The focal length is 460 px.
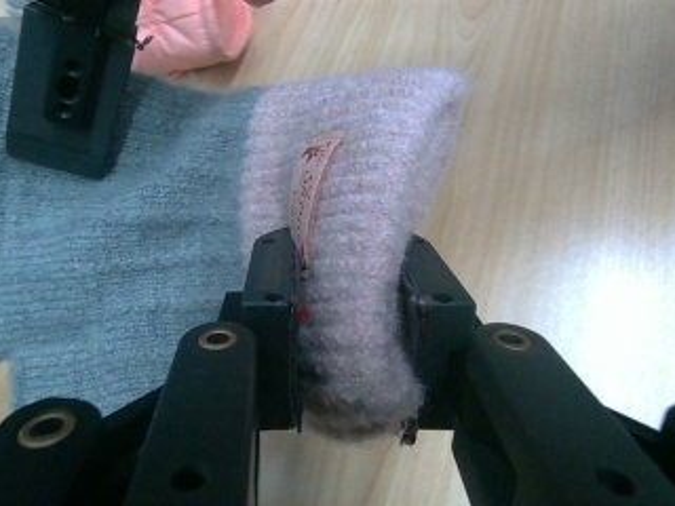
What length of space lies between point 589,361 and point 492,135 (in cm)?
11.3

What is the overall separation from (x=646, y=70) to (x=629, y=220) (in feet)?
0.269

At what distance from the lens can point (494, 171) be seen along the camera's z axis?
0.740 feet

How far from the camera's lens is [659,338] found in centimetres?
18.5

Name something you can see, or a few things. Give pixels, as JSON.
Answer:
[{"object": "small tag", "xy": [313, 184]}, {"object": "grey fingerless glove", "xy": [89, 243]}]

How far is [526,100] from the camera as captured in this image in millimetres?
238

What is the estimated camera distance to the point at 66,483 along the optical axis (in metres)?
0.046

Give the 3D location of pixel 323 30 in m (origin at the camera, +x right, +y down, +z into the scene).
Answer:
(-0.009, -0.139, 0.284)

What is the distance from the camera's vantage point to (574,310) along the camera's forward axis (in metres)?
0.194

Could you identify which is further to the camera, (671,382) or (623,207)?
(623,207)

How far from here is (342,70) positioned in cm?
26.8

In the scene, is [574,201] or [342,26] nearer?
[574,201]

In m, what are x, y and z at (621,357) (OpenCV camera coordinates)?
(0.108, 0.040, 0.185)

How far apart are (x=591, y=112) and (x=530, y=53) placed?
47 millimetres

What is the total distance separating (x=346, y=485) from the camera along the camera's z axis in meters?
0.182

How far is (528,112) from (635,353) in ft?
0.396

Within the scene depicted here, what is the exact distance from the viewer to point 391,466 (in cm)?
18.2
